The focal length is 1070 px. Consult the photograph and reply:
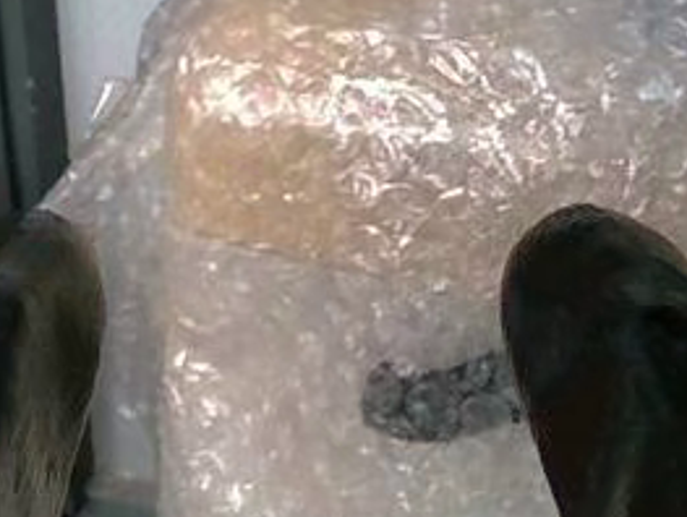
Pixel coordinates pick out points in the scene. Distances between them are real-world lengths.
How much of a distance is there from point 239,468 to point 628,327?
0.19 meters

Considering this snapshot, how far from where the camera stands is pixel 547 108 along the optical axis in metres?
0.21

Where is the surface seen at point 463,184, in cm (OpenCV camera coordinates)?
(2.4, -1.5, 21.5)

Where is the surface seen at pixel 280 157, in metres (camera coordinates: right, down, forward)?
(-0.014, -0.022, 0.227)

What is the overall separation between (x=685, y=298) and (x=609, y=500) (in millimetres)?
17

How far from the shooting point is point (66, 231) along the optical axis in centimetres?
9.8

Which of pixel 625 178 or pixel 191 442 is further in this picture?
pixel 191 442

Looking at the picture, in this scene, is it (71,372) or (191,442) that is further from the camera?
(191,442)

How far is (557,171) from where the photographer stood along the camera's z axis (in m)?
0.21

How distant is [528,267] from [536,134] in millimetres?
105

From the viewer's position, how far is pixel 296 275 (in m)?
0.23

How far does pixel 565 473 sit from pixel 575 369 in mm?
10

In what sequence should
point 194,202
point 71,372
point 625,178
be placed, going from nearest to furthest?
point 71,372, point 625,178, point 194,202

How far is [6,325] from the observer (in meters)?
0.07

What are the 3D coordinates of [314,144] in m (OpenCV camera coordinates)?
(-0.006, -0.024, 0.223)

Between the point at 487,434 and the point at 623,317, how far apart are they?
0.15 meters

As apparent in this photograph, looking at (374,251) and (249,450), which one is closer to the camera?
(374,251)

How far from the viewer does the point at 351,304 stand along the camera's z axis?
232 mm

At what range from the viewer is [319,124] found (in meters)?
0.22

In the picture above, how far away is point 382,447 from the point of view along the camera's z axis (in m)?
0.24

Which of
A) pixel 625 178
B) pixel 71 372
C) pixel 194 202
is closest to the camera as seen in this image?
pixel 71 372

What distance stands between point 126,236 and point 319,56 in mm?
74

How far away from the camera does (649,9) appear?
206 mm
